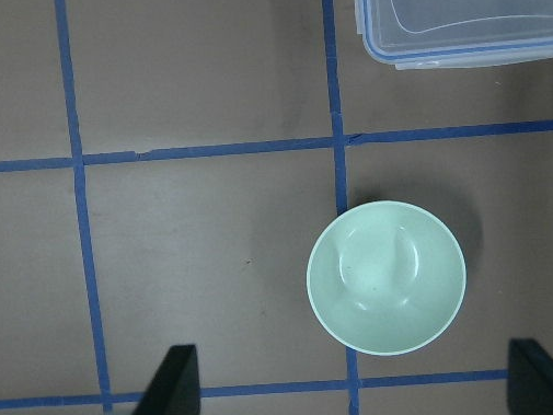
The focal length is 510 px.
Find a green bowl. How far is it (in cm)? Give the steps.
Position in the image: (387, 267)
Opposite edges: (330, 333), (442, 222)
Size in the image = √((442 − 330)² + (333 − 222)²) = 158 px
Real size ≈ 13.6 cm
Depth = focal length × real size / size in the image = 510 × 13.6 / 158 = 43.9 cm
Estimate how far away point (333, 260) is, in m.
0.47
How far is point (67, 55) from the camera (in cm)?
46.3
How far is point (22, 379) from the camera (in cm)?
50.1
